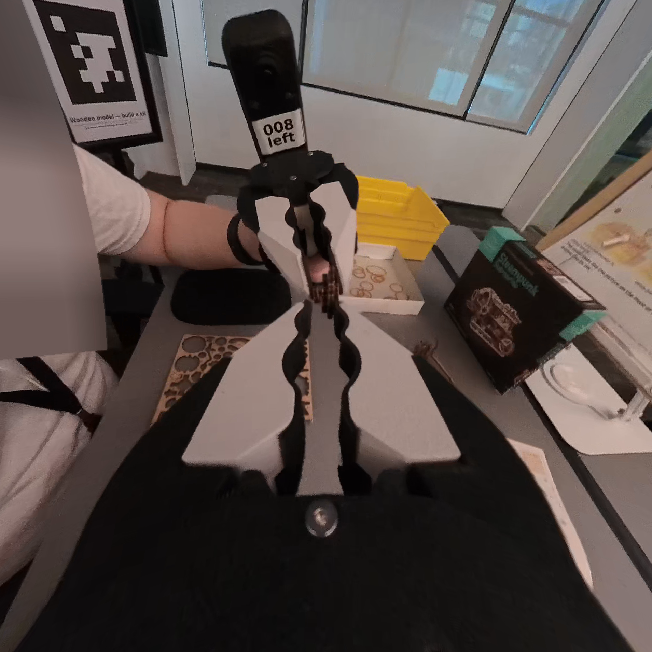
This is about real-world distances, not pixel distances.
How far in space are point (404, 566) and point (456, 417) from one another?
0.128ft

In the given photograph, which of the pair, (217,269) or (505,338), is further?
(217,269)

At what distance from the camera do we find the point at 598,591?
275mm

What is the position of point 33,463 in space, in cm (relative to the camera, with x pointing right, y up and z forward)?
(-29.3, -13.8, 27.7)

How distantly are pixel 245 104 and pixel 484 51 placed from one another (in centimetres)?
325.4

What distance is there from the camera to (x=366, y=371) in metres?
0.09

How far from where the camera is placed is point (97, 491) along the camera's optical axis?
261mm

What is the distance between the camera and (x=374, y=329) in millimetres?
109

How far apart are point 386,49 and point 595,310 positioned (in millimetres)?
2904

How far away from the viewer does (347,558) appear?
0.148 feet

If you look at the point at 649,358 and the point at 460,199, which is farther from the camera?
the point at 460,199

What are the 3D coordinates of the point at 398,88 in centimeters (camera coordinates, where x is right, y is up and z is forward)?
(63.1, 205.8, 238.0)

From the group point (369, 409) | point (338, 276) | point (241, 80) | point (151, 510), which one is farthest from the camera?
point (241, 80)

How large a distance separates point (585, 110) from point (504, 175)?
0.70 m

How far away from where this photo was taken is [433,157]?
274.3 centimetres

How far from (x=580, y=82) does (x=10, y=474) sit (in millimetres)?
4044

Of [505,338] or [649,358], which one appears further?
[505,338]

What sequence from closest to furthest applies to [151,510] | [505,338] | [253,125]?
[151,510], [253,125], [505,338]

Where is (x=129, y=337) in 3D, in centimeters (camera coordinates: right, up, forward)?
(-42.4, -2.4, 59.6)

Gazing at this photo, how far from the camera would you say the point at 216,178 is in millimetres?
2557

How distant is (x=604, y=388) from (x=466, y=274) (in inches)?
11.69

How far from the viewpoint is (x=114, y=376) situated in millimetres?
415

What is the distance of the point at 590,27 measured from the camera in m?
2.19
